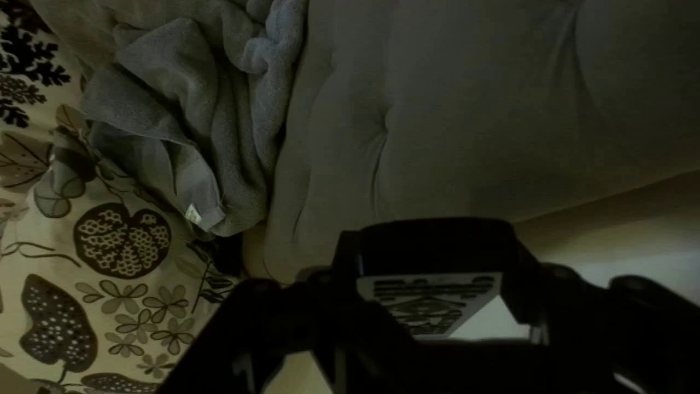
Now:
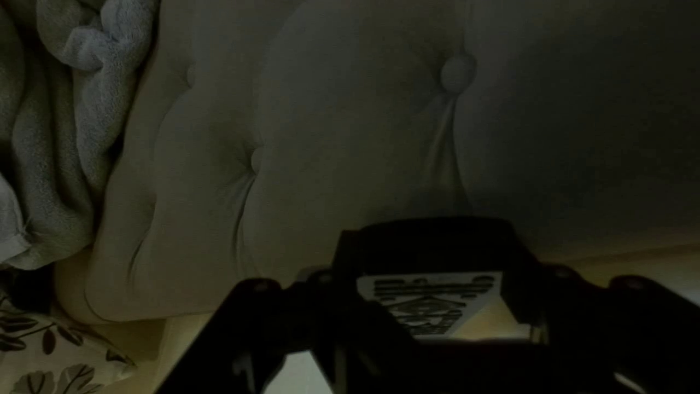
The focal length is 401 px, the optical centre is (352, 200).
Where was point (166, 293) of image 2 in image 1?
[321, 249]
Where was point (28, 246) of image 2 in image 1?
[224, 216]
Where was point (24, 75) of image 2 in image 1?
[217, 84]
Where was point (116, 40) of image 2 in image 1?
[277, 43]
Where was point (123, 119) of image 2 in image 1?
[285, 109]
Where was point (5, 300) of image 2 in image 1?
[211, 264]
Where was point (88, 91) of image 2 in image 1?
[259, 90]
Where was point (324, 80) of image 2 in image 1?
[444, 28]
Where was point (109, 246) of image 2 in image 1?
[278, 216]
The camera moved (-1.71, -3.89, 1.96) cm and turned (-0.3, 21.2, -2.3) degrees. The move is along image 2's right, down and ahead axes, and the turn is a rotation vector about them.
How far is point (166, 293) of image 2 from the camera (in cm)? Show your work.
Same point in image 1: (321, 249)
Lens distortion: small
With the camera's turn undone = (321, 249) rotated by (0.3, -21.2, 2.3) degrees = (158, 247)
Disparity in y = 247 − 293 = -46 px
Pixels from centre = 247 − 200 = 47 px
Depth = (focal length × move down − pixels from centre × move ahead) ÷ disparity = (401 × (-3.89) − 47 × 1.96) ÷ (-46) = (-1559.89 − 92.12) ÷ (-46) = -1652.01 ÷ (-46) = 35.9 cm
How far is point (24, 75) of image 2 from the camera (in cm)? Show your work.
Same point in image 1: (217, 84)
Lens distortion: small
With the camera's turn undone = (217, 84) rotated by (0.3, -21.2, 2.3) degrees = (24, 45)
Disparity in y = 45 − 75 = -30 px
Pixels from centre = 45 − 200 = -155 px
Depth = (focal length × move down − pixels from centre × move ahead) ÷ disparity = (401 × (-3.89) − (-155) × 1.96) ÷ (-30) = (-1559.89 − (-303.8)) ÷ (-30) = -1256.09 ÷ (-30) = 41.9 cm
